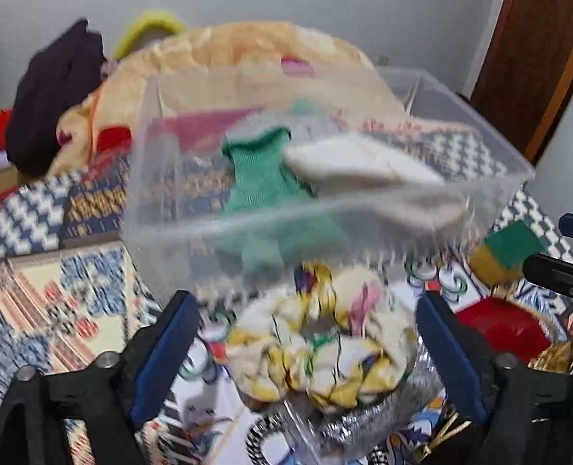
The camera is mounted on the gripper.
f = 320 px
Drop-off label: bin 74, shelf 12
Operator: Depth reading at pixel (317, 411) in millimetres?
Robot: About 122 mm.
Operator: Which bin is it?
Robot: Bin 74
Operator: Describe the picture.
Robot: An open gripper hovers over a yellow floral scrunchie on a busy patterned cloth, in front of a clear plastic bin holding green and white fabric items, with other colourful things around it.
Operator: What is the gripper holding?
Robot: It doesn't appear to be holding anything, though a ruffled fabric ring lies between its fingers.
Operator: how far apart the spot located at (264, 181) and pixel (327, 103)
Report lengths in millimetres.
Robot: About 117 mm.
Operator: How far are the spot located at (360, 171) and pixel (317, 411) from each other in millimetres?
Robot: About 136 mm.
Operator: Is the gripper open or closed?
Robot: The gripper is open.
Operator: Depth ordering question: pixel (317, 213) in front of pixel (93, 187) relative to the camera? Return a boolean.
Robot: True
